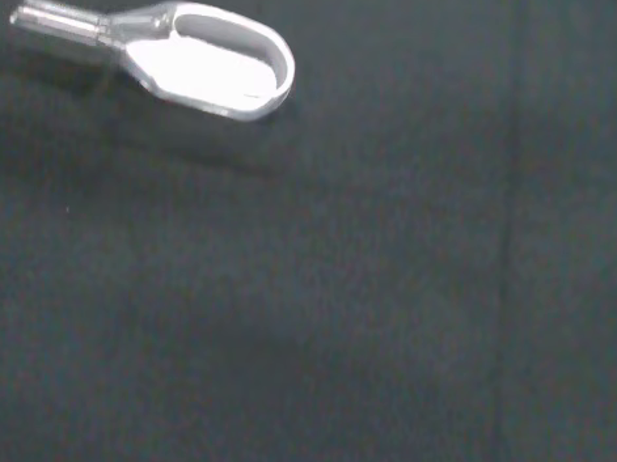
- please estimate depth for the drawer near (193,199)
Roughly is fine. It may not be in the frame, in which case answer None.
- None
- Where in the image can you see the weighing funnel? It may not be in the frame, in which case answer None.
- (205,63)
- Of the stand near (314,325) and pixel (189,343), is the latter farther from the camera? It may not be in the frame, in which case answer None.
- None
